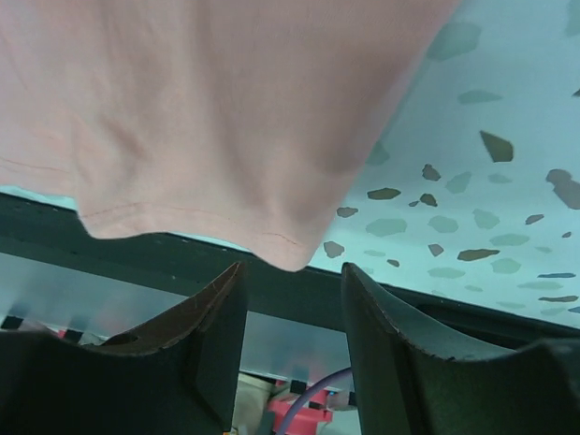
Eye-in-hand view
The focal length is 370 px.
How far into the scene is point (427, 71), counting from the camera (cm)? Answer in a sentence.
Point (427, 71) sits 10.3 cm from the camera.
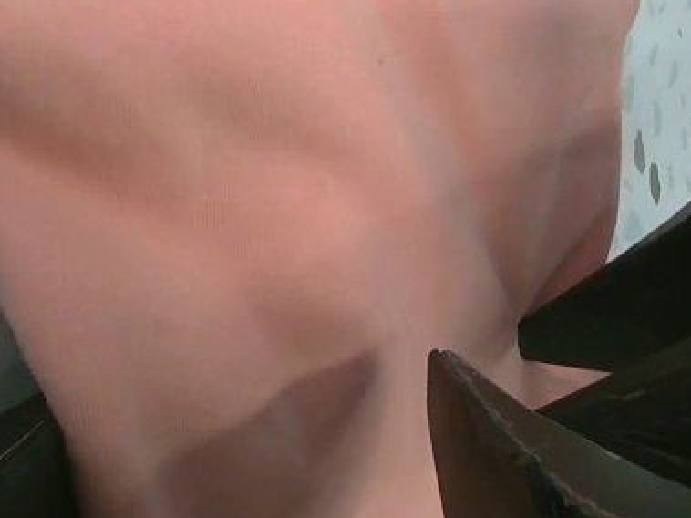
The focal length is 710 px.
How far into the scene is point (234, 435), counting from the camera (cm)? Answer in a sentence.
Point (234, 435) sits 13.5 cm from the camera.
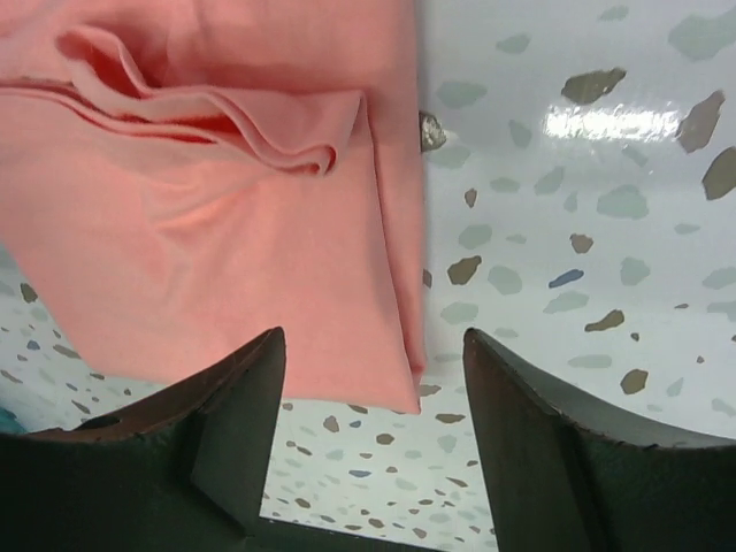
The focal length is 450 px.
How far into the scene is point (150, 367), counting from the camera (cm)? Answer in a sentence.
Point (150, 367) sits 27.9 cm from the camera.
